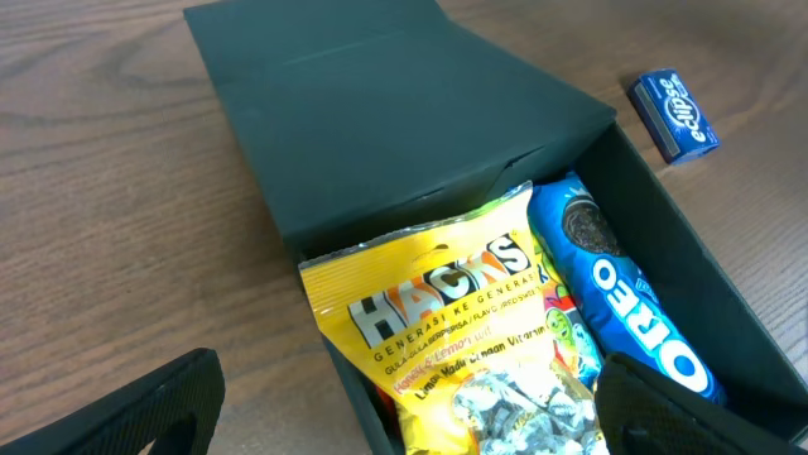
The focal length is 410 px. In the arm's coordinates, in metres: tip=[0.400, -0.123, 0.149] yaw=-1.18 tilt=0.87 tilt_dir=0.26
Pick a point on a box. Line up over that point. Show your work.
Box: pixel (397, 120)
Going straight down, the gripper lands at: (376, 385)
Gap right in the picture ≈ 0.009 m
Gap up in the picture ≈ 0.147 m
Picture right, in the arm's axes = (cos(yaw), sin(yaw)) = (cos(-1.18), sin(-1.18)) = (0.381, -0.925)
Picture up, in the arm's axes = (-sin(yaw), cos(yaw)) = (0.925, 0.381)
Move = gap right · picture right + gap up · picture up = 0.009 · (0.381, -0.925) + 0.147 · (0.925, 0.381) = (0.139, 0.048) m
Target = tip + move = (0.400, -0.123) + (0.139, 0.048) = (0.539, -0.075) m
Length of the move = √(0.139² + 0.048²) = 0.147 m
Lined up before the move (within 0.02 m)? 0.147 ≥ 0.02, so no
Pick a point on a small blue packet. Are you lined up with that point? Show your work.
Small blue packet: pixel (633, 327)
Going straight down, the gripper lands at: (376, 385)
Gap right in the picture ≈ 0.149 m
Gap up in the picture ≈ 0.033 m
Picture right, in the arm's axes = (cos(yaw), sin(yaw)) = (cos(-1.18), sin(-1.18)) = (0.381, -0.925)
Picture up, in the arm's axes = (-sin(yaw), cos(yaw)) = (0.925, 0.381)
Move = gap right · picture right + gap up · picture up = 0.149 · (0.381, -0.925) + 0.033 · (0.925, 0.381) = (0.087, -0.125) m
Target = tip + move = (0.400, -0.123) + (0.087, -0.125) = (0.487, -0.248) m
Length of the move = √(0.087² + (-0.125)²) = 0.152 m
Lined up (within 0.02 m)? 0.152 ≥ 0.02, so no
